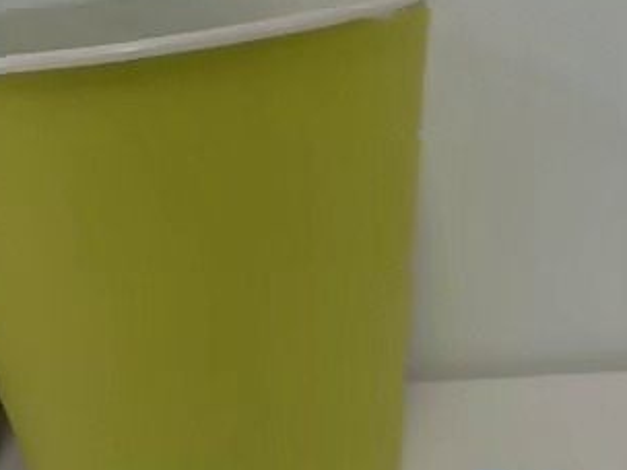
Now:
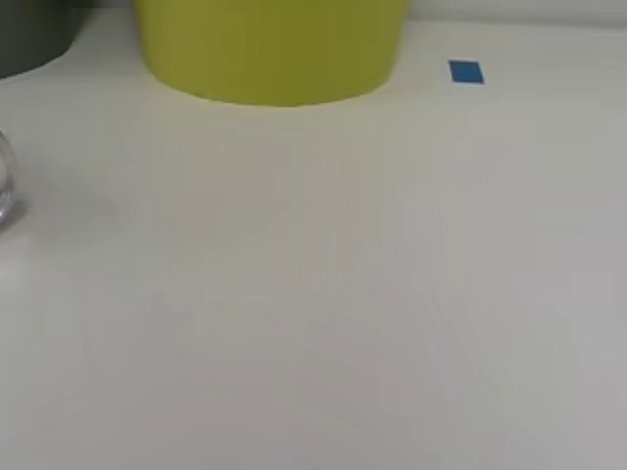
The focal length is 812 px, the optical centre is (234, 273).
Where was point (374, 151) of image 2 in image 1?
out of view
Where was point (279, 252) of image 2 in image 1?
out of view
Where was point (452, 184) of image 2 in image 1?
out of view
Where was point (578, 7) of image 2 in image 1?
[625, 342]
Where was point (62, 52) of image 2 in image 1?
out of view
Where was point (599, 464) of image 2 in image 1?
out of view
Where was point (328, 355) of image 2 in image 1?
out of view
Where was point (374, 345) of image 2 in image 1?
out of view
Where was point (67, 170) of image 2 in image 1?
out of view
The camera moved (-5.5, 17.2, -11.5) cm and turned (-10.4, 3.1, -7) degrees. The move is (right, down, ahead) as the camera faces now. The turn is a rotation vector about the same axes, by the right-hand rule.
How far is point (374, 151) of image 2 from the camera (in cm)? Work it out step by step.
Match in image 1: out of view, so can't triangulate
Depth: about 40.8 cm
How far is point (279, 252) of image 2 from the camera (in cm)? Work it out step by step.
Match in image 1: out of view, so can't triangulate
Depth: about 33.0 cm
